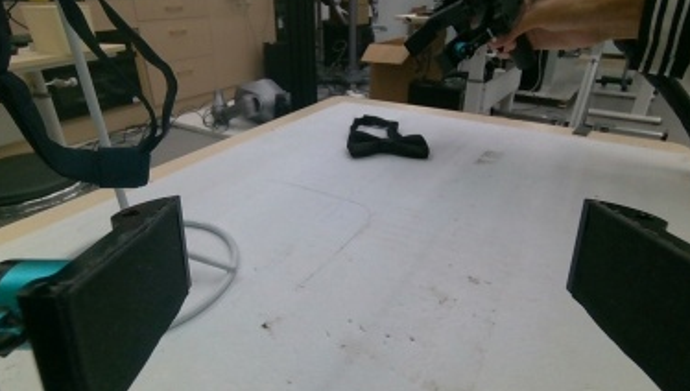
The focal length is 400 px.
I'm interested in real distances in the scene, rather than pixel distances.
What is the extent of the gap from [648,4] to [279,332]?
0.45m

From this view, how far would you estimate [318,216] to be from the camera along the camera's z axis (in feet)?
1.20

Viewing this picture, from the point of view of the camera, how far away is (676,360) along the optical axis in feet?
0.22

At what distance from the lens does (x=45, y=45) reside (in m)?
1.28

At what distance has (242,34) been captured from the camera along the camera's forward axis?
310.8 cm

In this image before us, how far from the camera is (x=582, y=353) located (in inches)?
9.01

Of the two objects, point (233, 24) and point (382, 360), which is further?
point (233, 24)

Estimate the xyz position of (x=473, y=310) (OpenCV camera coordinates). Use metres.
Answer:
(0.082, 0.074, 0.259)

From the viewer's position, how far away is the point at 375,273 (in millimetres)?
292

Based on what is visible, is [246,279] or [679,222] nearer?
[246,279]

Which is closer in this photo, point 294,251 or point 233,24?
point 294,251

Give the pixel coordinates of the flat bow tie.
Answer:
(388, 142)

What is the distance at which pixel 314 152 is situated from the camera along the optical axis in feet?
1.66

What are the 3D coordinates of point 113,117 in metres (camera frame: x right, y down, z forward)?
(-1.450, -0.491, 2.461)

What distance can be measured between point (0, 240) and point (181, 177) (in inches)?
6.42

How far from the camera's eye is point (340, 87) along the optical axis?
3482 mm

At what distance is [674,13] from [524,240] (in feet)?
0.87

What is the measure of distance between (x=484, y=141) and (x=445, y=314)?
1.137 ft
